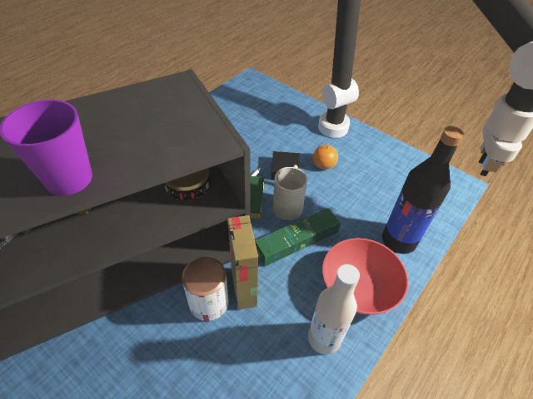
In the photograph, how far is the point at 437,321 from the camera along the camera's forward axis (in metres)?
1.672

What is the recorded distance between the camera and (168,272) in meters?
0.779

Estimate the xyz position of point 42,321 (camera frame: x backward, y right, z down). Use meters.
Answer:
(-0.708, -0.402, 0.219)

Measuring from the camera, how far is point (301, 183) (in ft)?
2.836

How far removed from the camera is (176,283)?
2.514ft

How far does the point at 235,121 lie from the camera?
3.610 feet

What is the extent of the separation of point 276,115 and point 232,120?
0.126 metres

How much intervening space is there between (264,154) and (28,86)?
2.377 meters

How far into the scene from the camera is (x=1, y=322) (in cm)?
70.5

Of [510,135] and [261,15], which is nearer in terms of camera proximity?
[510,135]

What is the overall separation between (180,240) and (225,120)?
1.007 feet

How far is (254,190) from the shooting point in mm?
905

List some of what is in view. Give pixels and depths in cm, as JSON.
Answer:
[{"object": "box", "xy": [296, 236], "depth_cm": 81.2}, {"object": "bottle", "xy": [334, 312], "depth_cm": 58.0}]

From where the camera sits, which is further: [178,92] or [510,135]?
[178,92]

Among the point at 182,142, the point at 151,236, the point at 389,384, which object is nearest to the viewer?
the point at 182,142

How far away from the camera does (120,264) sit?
0.787m

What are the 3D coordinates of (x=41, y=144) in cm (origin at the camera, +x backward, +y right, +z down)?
(-44.6, -25.5, -6.3)

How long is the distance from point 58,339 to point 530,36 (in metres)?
0.881
